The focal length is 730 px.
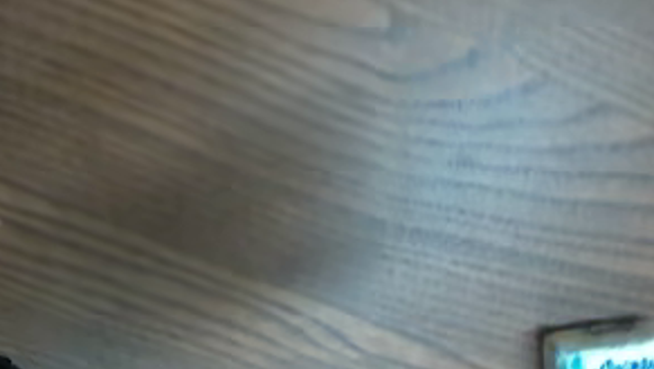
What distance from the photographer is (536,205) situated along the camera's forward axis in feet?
1.010

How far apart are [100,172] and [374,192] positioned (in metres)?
0.110

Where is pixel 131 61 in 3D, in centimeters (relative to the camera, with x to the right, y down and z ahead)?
(-7.7, -4.9, 29.3)

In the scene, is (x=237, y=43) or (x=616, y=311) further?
(x=616, y=311)

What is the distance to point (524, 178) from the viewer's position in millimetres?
306

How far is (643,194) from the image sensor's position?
31.0 cm

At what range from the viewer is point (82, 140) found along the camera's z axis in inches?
11.58

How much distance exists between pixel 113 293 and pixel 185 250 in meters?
0.033

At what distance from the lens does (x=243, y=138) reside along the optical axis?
298 millimetres

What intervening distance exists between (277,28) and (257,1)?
13 mm

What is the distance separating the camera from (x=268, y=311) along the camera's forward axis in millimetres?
305

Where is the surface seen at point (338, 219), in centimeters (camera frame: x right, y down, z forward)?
(0.5, 1.4, 30.3)

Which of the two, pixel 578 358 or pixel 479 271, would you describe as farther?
pixel 479 271

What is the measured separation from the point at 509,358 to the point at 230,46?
0.176 meters

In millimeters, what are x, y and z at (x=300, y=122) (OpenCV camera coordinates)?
(-11, -25, 298)

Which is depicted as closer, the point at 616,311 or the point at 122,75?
the point at 122,75

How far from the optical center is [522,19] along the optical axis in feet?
0.984

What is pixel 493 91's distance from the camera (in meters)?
0.302

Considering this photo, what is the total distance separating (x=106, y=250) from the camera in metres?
0.299

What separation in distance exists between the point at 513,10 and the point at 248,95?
116mm

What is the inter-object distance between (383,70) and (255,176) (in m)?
0.068
